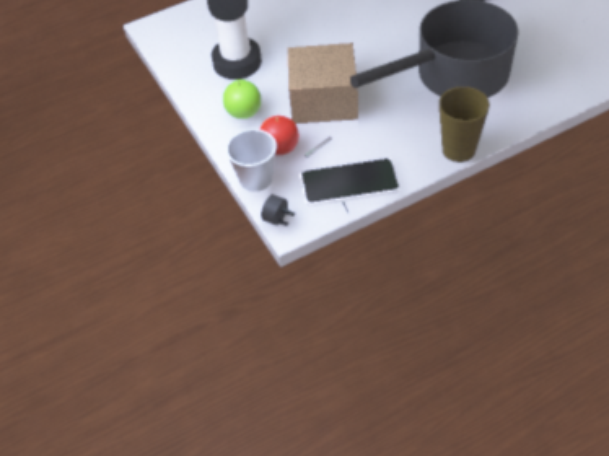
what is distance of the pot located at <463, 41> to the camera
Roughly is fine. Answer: 5 feet
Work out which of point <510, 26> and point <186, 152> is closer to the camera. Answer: Point <510, 26>
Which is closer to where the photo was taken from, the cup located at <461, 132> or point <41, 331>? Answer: The cup located at <461, 132>
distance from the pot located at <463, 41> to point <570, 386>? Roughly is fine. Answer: 3 feet
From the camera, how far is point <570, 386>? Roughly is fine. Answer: 7 feet
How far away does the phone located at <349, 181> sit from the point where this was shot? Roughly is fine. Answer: 5 feet
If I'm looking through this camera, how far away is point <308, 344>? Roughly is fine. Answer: 7 feet
